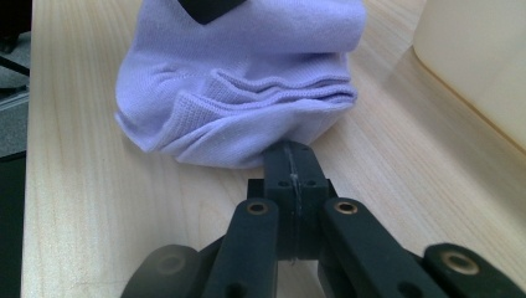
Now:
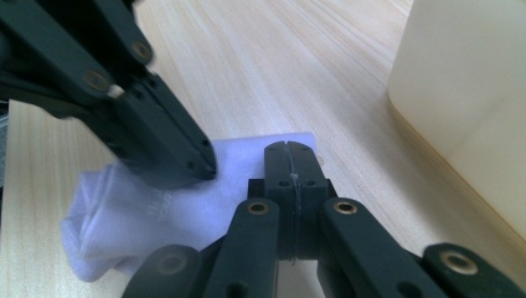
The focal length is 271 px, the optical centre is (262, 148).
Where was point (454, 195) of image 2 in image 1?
[481, 137]
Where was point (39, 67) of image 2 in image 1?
moved
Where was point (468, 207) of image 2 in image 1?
[495, 148]
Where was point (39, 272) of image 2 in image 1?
[65, 197]
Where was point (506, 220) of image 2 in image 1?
out of view
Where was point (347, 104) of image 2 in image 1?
[372, 58]
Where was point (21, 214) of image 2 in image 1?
[46, 146]
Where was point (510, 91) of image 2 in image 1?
out of view
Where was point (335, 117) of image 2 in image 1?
[360, 68]
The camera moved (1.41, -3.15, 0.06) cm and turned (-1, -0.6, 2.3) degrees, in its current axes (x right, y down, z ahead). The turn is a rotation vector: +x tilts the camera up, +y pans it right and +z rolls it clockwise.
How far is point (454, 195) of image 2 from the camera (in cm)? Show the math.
In image 1: (481, 137)
Lens distortion: small
Corrected for the turn = (481, 137) rotated by (1, 0.6, -2.3) degrees = (485, 123)
Shift in y = 123 − 195 = -72 px
Pixels from centre = 123 − 148 = -25 px
Depth = (focal length × move down − pixels from centre × move ahead) / shift = (271 × (-3.15) − (-25) × 0.06) / (-72) = (-853.65 − (-1.5)) / (-72) = -852.15 / (-72) = 11.8 cm
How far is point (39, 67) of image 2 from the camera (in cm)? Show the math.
In image 1: it moved, so can't triangulate
Depth ≈ 6.0 cm
